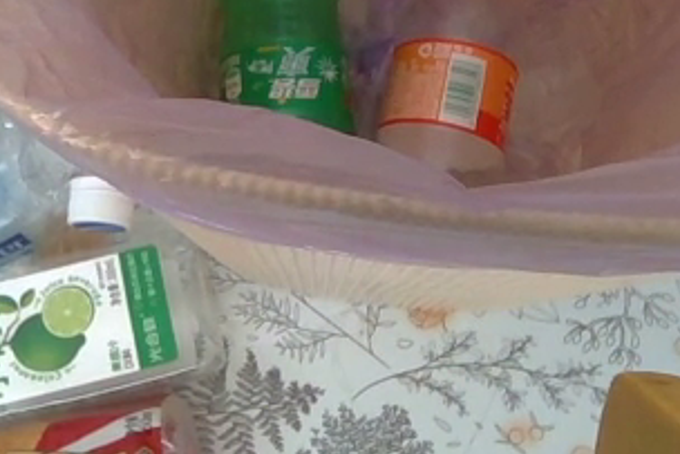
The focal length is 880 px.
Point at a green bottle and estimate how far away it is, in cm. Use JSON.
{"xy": [285, 23], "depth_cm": 40.1}
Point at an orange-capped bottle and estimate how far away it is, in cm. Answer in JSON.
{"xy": [446, 90], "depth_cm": 38.0}
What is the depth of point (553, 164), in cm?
41.9
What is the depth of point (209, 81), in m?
0.419
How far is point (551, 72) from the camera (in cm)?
44.0
